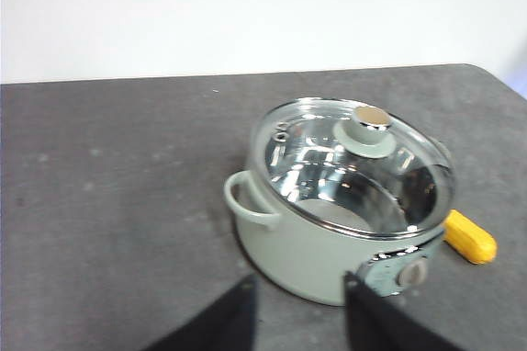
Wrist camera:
> Before the grasp: does the sage-green round cooker pot near 303,252 fit within a 50 cm grip aperture? Yes or no?
Yes.
